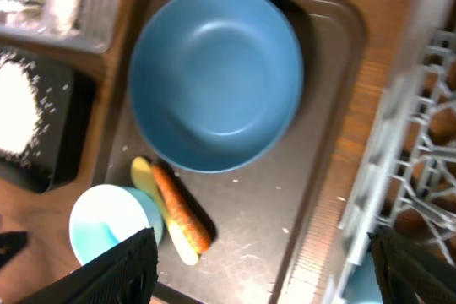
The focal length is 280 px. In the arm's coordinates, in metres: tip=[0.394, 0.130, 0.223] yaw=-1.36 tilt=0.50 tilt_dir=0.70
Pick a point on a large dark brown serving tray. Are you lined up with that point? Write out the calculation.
Large dark brown serving tray: at (257, 199)
Spot straight below the gripper: (310, 183)
Gap right in the picture ≈ -0.064 m
Gap up in the picture ≈ -0.022 m
Picture right, in the arm's axes = (cos(yaw), sin(yaw)) = (cos(-1.36), sin(-1.36)) = (0.209, -0.978)
Picture up, in the arm's axes = (-sin(yaw), cos(yaw)) = (0.978, 0.209)
Move = gap right × picture right + gap up × picture up = -0.064 × (0.209, -0.978) + (-0.022) × (0.978, 0.209) = (-0.035, 0.058) m
New position = tip + move = (0.394, 0.130) + (-0.035, 0.058) = (0.359, 0.188) m
Length of the move = √((-0.035)² + 0.058²) = 0.068 m
Lined up (within 0.02 m)? 0.068 ≥ 0.02, so no
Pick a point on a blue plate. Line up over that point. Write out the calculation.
Blue plate: at (215, 75)
Spot straight below the gripper: (310, 183)
Gap right in the picture ≈ -0.116 m
Gap up in the picture ≈ 0.130 m
Picture right, in the arm's axes = (cos(yaw), sin(yaw)) = (cos(-1.36), sin(-1.36)) = (0.209, -0.978)
Picture up, in the arm's axes = (-sin(yaw), cos(yaw)) = (0.978, 0.209)
Move = gap right × picture right + gap up × picture up = -0.116 × (0.209, -0.978) + 0.130 × (0.978, 0.209) = (0.103, 0.141) m
New position = tip + move = (0.394, 0.130) + (0.103, 0.141) = (0.497, 0.271) m
Length of the move = √(0.103² + 0.141²) = 0.175 m
Lined up to begin with (within 0.02 m)? 0.175 ≥ 0.02, so no
